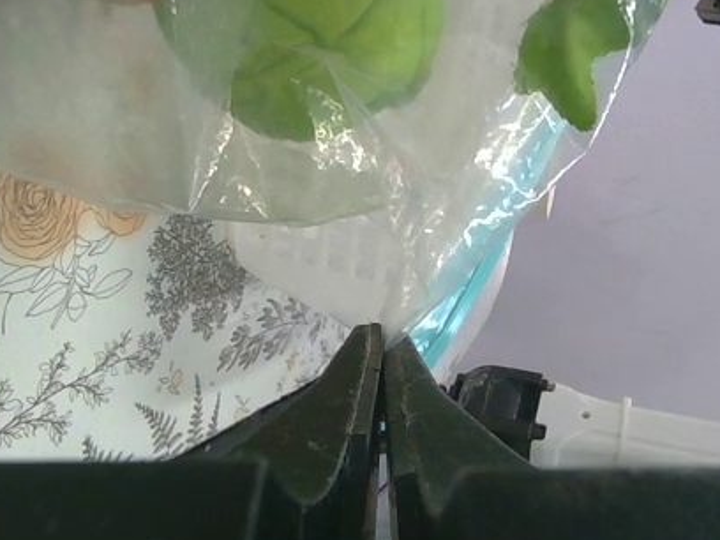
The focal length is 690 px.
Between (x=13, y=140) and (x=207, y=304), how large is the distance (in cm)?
14.1

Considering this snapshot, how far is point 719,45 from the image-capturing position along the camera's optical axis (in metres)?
0.753

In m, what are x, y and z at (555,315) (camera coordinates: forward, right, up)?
(0.840, 0.239, -0.055)

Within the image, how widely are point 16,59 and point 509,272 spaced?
0.732m

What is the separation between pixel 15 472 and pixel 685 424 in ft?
1.801

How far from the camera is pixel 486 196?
16.2 centimetres

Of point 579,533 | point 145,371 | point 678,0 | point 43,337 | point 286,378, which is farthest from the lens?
point 678,0

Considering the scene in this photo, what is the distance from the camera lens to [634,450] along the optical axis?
500 millimetres

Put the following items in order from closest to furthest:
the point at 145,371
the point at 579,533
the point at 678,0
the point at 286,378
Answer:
the point at 579,533 < the point at 145,371 < the point at 286,378 < the point at 678,0

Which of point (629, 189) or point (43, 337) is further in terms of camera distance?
point (629, 189)

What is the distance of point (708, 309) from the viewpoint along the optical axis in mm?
782

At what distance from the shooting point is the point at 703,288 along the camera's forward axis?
2.563 ft

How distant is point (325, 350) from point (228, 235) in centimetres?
17.5

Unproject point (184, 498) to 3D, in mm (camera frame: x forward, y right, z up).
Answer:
(33, -8, -11)

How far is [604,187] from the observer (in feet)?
2.644

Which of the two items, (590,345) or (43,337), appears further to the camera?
(590,345)

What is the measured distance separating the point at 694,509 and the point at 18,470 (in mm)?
33

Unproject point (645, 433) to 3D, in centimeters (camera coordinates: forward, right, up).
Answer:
(50.8, 21.3, -12.2)

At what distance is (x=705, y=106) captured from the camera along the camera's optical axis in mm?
764

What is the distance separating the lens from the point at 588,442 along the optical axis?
0.513 metres

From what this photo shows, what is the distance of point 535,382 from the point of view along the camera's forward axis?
21.67 inches

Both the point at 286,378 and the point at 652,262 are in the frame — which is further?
the point at 652,262

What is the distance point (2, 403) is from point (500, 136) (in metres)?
0.165
